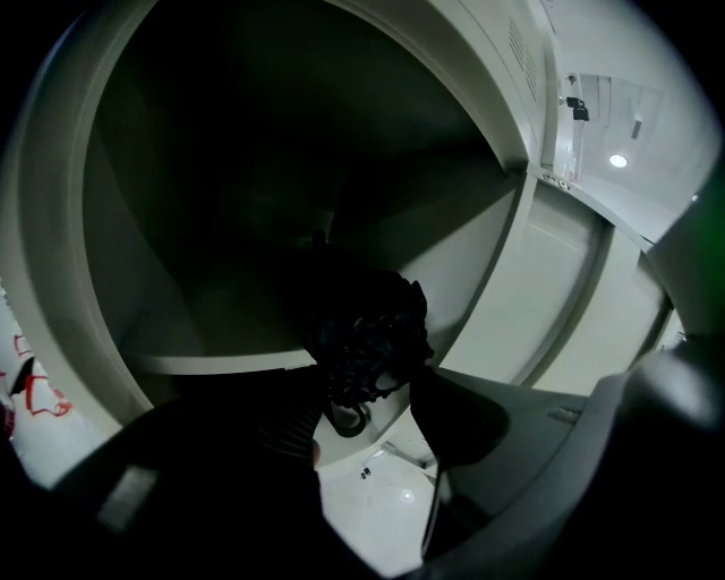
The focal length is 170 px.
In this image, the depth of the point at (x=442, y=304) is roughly 0.174 m.
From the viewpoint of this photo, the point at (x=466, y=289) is 0.153 m away.
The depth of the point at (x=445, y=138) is 0.147 m.
